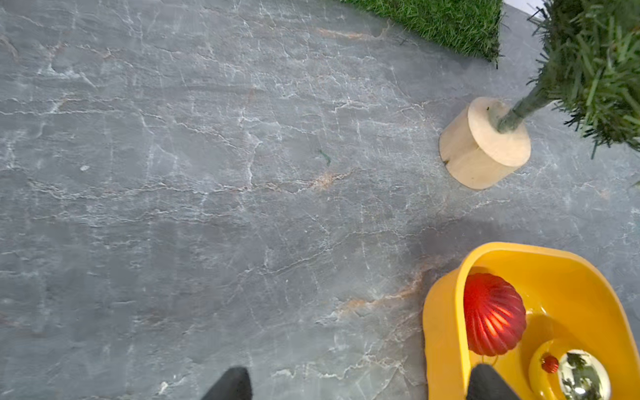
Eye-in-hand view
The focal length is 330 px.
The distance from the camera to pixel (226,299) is 23.3 cm.
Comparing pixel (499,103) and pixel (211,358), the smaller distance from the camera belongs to pixel (211,358).
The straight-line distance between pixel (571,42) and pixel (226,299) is 25.2 cm.
